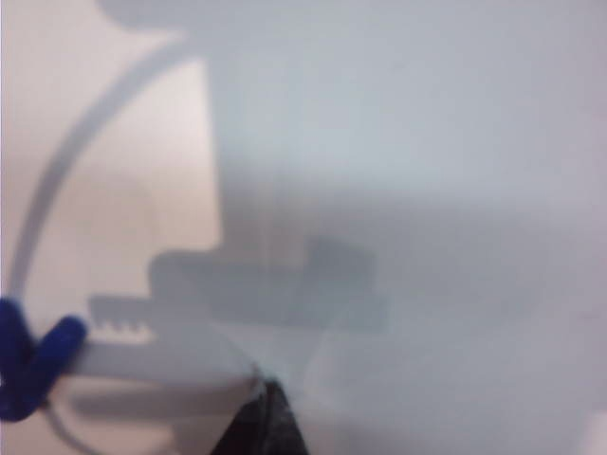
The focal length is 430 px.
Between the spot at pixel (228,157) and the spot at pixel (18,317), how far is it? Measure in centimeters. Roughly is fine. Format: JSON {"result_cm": 6}
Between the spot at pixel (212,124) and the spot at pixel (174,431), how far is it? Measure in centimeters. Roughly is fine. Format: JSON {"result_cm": 8}
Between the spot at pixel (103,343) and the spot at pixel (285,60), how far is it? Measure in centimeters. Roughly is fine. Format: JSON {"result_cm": 7}
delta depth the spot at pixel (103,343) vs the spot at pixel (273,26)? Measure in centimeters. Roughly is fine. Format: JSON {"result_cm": 3}
